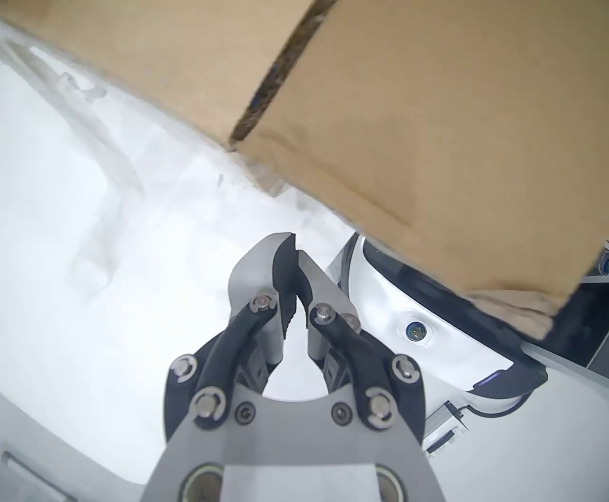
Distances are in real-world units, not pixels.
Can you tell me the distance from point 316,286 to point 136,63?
11.0cm

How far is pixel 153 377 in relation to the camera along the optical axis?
0.266m

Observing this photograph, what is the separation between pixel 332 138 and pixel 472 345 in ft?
2.248

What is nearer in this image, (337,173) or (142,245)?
(337,173)

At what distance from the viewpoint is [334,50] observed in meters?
0.079

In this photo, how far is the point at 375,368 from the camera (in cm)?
7.0

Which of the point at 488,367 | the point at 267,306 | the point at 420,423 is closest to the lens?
the point at 420,423

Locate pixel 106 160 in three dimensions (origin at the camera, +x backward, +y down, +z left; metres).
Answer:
(-0.232, -0.101, 0.204)

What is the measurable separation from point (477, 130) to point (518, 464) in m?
1.700

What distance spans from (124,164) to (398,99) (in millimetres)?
272

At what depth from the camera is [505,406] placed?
0.928 m

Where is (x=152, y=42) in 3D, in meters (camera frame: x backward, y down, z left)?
(-0.075, -0.076, 0.052)

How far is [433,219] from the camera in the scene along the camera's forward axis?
0.259 feet

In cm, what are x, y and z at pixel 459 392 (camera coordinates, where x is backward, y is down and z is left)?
(-92.7, 59.2, -69.7)

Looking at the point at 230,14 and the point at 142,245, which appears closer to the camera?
the point at 230,14

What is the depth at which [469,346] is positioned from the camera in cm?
54.8

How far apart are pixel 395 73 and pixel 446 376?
0.737 metres

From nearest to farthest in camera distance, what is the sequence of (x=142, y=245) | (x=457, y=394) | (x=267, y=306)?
(x=267, y=306) → (x=142, y=245) → (x=457, y=394)

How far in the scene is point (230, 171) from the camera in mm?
236

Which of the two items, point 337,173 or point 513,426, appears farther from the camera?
point 513,426

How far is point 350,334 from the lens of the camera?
0.265ft

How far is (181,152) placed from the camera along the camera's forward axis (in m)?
0.233

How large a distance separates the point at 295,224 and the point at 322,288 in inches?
6.03
